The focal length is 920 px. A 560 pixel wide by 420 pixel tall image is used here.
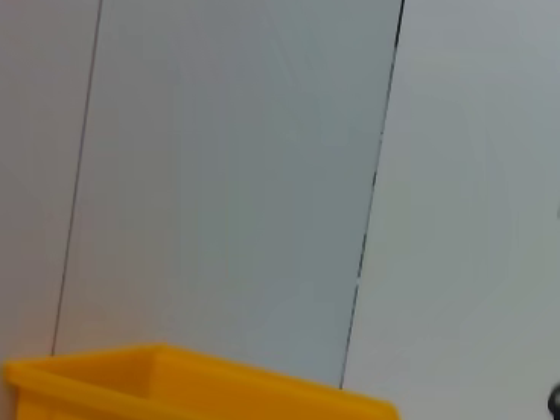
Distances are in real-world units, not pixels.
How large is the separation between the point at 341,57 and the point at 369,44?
0.05 metres

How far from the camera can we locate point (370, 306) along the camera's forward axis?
89.6cm

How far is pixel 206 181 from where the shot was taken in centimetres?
66.7

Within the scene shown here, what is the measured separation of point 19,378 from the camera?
52.4 cm

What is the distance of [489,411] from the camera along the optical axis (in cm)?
84.0

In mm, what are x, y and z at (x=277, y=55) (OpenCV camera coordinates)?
(-1, -118, 719)

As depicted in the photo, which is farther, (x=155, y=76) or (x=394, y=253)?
(x=394, y=253)

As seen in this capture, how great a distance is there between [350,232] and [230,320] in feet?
0.65

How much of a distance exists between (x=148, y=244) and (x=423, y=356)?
0.35 metres

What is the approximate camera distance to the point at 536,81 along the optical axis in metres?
0.83

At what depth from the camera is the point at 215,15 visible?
0.65 meters

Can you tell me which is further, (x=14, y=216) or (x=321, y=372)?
(x=321, y=372)

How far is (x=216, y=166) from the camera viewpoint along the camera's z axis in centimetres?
67.5

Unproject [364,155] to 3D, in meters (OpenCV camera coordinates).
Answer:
(0.080, -0.051, 0.876)

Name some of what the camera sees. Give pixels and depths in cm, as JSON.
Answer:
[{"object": "grey wall panel", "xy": [242, 117], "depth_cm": 69.3}]

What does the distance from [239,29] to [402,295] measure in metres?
0.33

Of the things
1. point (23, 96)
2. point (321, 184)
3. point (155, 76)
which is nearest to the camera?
point (23, 96)

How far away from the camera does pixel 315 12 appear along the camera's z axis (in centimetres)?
75.8
